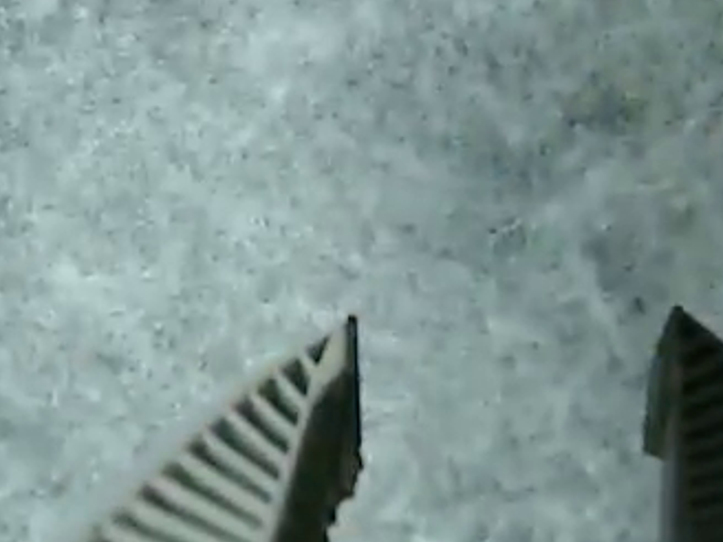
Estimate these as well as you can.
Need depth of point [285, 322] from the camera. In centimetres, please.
That's 16.1 cm.
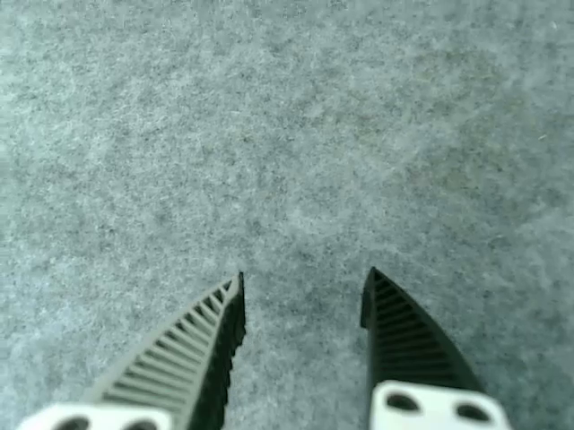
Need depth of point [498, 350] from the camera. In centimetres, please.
That's 16.0 cm.
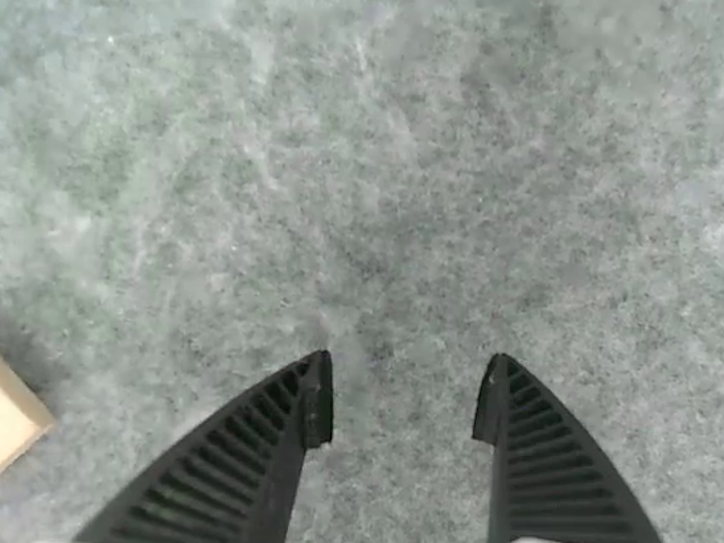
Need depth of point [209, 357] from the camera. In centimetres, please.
That's 14.3 cm.
